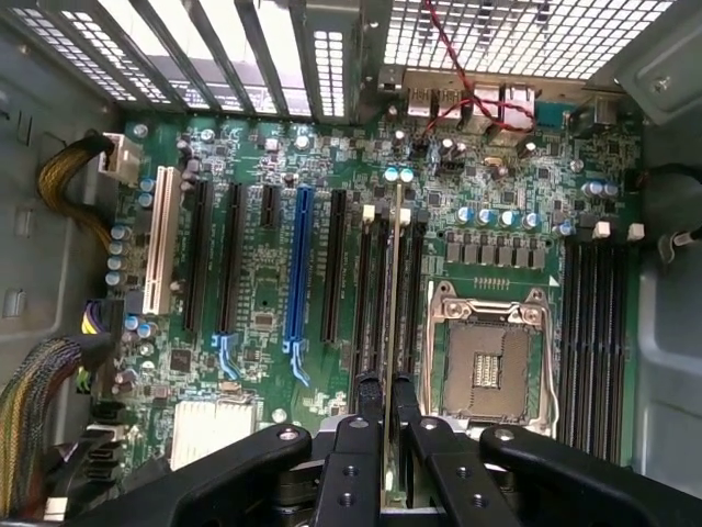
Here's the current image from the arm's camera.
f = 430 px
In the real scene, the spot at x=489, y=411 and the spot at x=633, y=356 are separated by 9.5 cm, point to point.
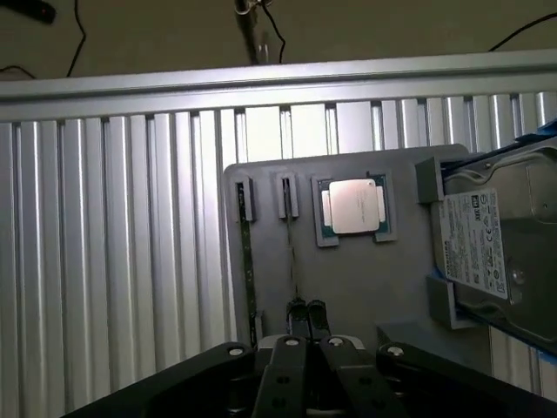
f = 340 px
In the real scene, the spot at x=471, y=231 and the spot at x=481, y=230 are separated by 1.2 cm, point to point.
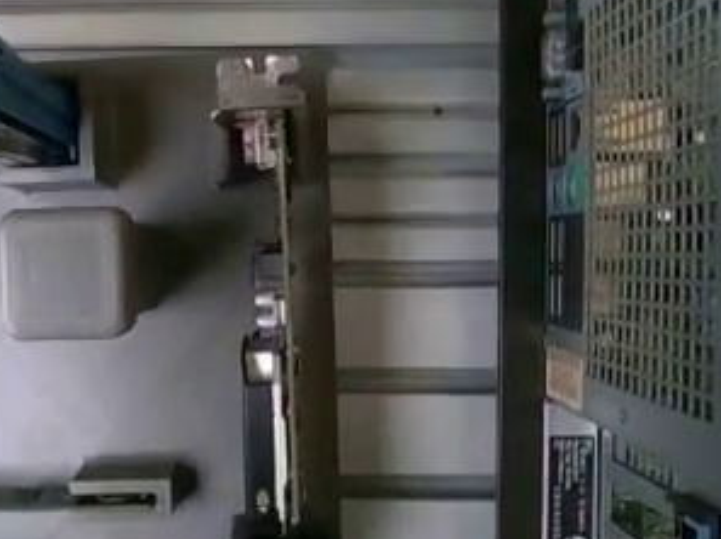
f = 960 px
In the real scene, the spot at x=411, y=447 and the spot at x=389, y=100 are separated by 12.7 cm, point to point.
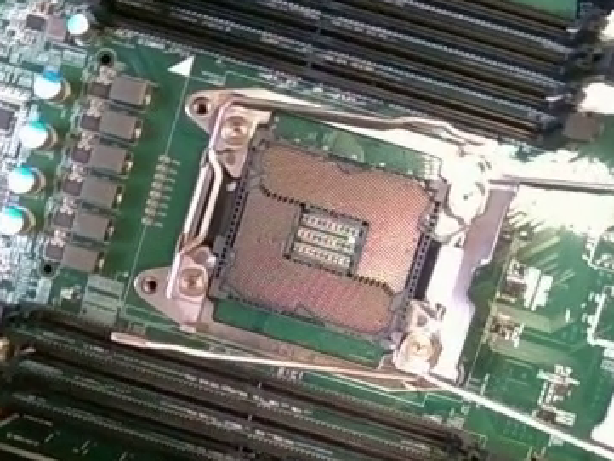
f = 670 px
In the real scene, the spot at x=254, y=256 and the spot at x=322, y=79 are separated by 5.6 cm, point to point.
